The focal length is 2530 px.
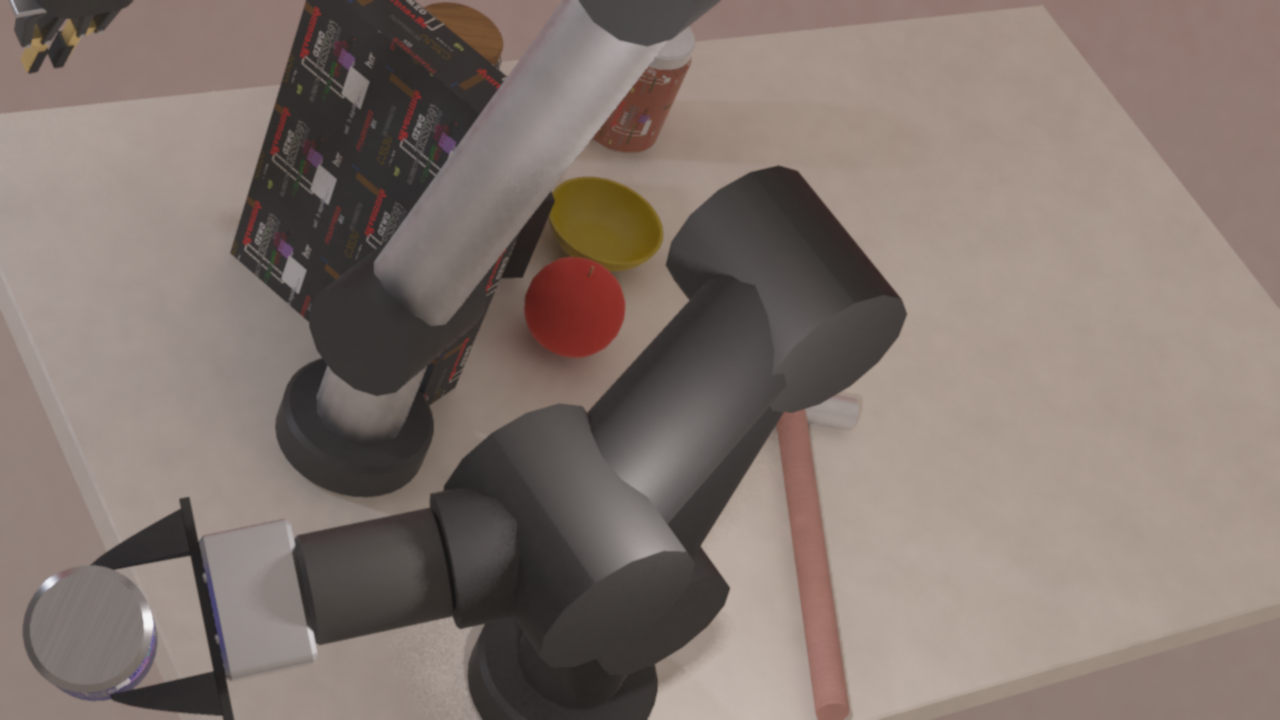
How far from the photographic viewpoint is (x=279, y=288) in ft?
6.42

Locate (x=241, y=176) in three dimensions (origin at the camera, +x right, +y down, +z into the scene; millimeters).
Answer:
(-320, -147, 2035)

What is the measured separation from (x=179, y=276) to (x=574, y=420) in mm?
624

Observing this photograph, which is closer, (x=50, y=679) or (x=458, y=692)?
(x=50, y=679)

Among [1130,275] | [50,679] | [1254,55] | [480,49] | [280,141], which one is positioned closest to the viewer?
[50,679]

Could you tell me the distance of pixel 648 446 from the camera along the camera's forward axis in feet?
4.63

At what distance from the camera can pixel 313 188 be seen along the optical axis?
6.161ft

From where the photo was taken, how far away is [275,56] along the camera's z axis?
351.6 centimetres

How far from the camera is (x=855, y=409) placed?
6.721 feet

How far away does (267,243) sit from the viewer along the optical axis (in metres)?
1.94

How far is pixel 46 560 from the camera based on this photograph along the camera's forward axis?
283.5cm

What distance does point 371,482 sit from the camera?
6.032 feet

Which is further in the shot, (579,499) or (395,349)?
(395,349)

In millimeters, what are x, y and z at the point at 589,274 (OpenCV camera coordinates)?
(-39, -67, 1976)

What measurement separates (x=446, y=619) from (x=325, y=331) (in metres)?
0.22

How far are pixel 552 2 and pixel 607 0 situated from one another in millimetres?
2337

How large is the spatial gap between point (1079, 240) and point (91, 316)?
0.93 meters
